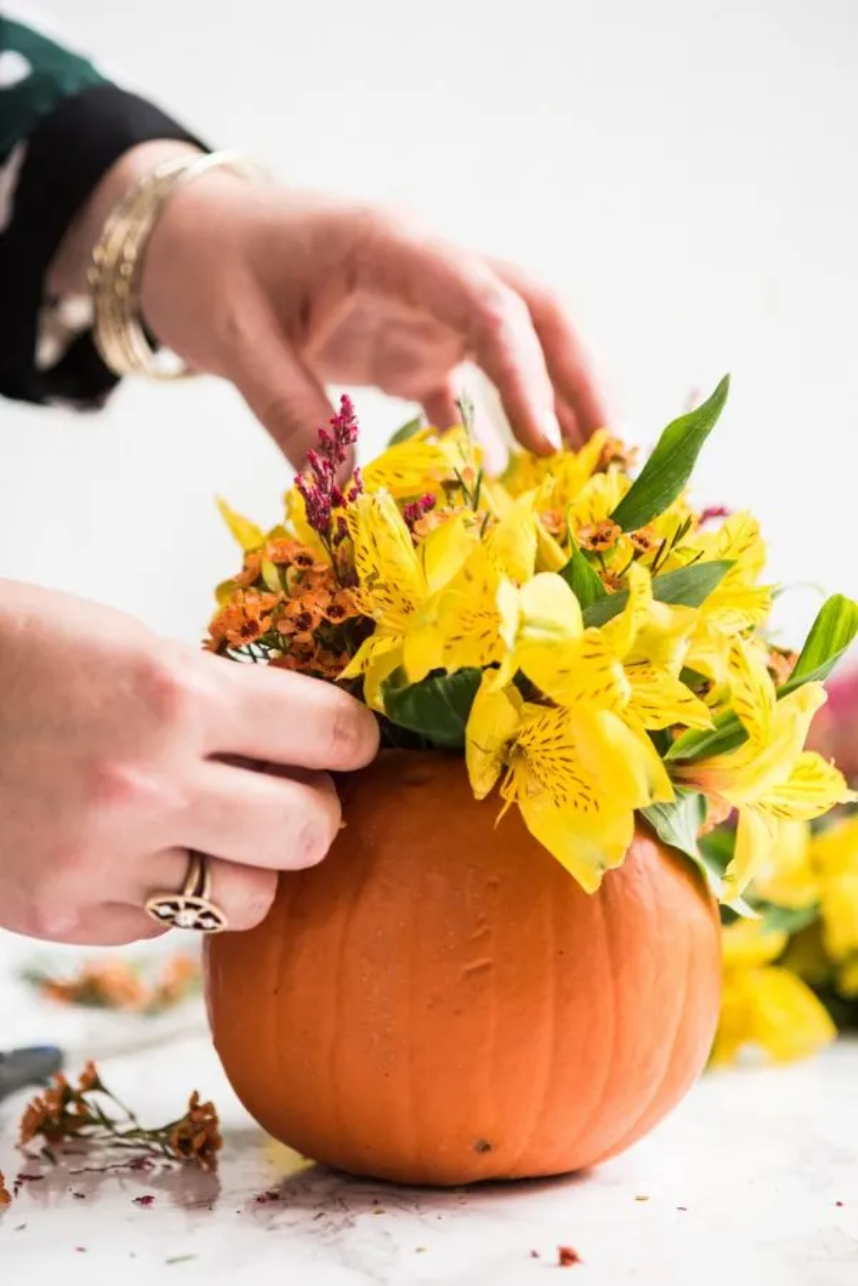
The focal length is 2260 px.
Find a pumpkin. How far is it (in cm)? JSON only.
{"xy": [464, 992], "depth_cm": 68.2}
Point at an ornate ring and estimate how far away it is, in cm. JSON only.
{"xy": [189, 901], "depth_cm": 67.3}
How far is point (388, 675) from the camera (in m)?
0.686
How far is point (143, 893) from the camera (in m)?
0.673
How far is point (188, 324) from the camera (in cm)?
91.9
